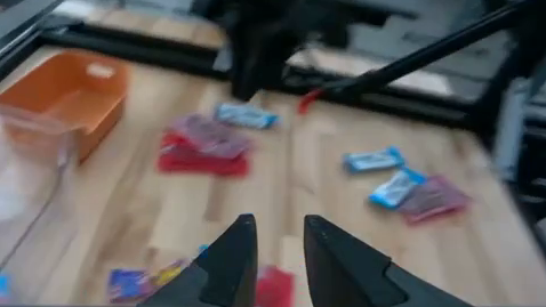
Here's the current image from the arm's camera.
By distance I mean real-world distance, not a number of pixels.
### Between the spot at pixel <288, 14> and the spot at pixel <281, 118>, what's the distance? Tell me briefly.
roughly 9.2 inches

### Find the distance between the spot at pixel <288, 14> and the camera. Tell me briefly.
Somewhere near 13.2 inches.

### Distance of the spot at pixel <534, 249> from camera < 10 inches? Answer yes or no.
no

### Please determine whether the spot at pixel <281, 118> is closer to the camera than the spot at pixel <500, 281>. Answer yes or no.
no

### Determine whether the spot at pixel <15, 209> is positioned at a distance of less than 20 inches from the camera. Answer yes or no.
yes

### For the spot at pixel <458, 171> and the spot at pixel <131, 184>, which is farther from the camera? Tell me briefly.
the spot at pixel <458, 171>

